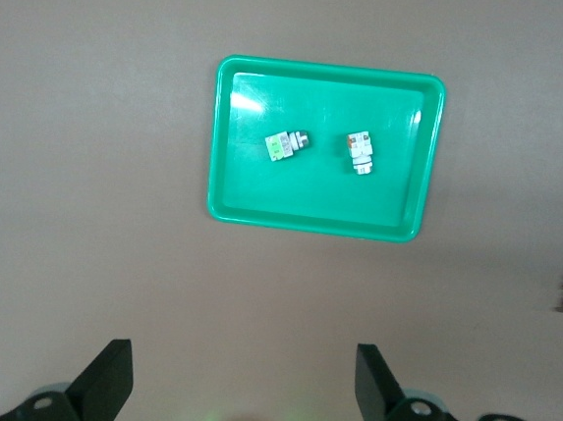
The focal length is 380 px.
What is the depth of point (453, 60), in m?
0.559
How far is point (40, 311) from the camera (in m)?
0.696
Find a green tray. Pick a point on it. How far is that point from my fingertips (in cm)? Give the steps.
Where the fingertips would meet: pixel (244, 365), depth: about 16.4 cm
Green tray: pixel (309, 190), depth: about 61.7 cm
Ahead = object depth - fingertip depth = 61.7 - 16.4 = 45.3 cm
Right of the fingertips: about 7.8 cm
Down from the fingertips: about -11.3 cm
Total distance = sqrt(ahead^2 + right^2 + down^2) = sqrt(45.3^2 + 7.8^2 + (-11.3)^2) = 47.3 cm
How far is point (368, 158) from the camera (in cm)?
56.8
